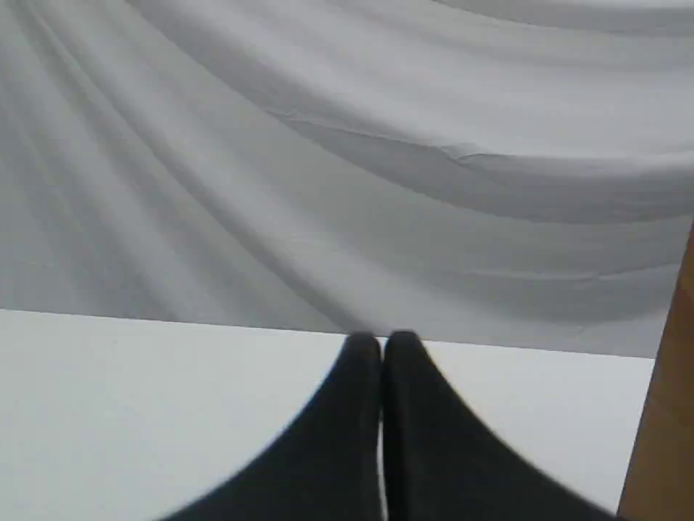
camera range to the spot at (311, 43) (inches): 43
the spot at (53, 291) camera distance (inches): 51
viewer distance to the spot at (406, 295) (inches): 51
